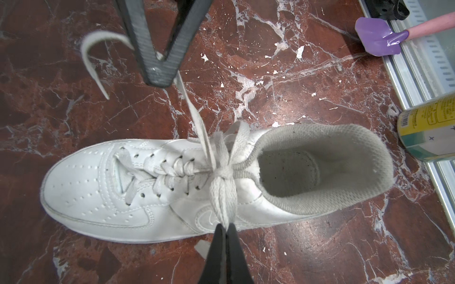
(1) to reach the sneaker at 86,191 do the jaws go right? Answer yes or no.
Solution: no
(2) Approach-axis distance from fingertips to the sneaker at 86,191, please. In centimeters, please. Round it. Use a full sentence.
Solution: The forward distance from the fingertips along the approach axis to the sneaker at 86,191 is 4 cm.
